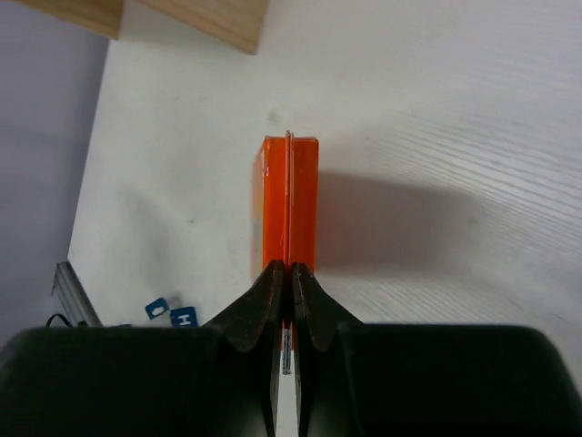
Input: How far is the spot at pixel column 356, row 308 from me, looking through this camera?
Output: The spot at pixel column 356, row 308 sits 10.9in from the camera.
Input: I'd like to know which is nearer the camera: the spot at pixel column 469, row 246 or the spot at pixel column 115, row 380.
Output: Out of the spot at pixel column 469, row 246 and the spot at pixel column 115, row 380, closest to the camera is the spot at pixel column 115, row 380.
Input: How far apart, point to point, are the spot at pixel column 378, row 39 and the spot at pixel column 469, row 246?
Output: As the crow flies, the spot at pixel column 378, row 39 to the spot at pixel column 469, row 246 is 6.5in.
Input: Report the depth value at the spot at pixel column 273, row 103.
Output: The camera is separated from the spot at pixel column 273, row 103 by 13.6in.
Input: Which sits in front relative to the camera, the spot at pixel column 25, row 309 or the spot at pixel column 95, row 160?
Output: For the spot at pixel column 25, row 309 versus the spot at pixel column 95, row 160, closer to the camera is the spot at pixel column 95, row 160.
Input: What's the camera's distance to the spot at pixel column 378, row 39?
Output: From the viewpoint of this photo, the spot at pixel column 378, row 39 is 10.6in away.
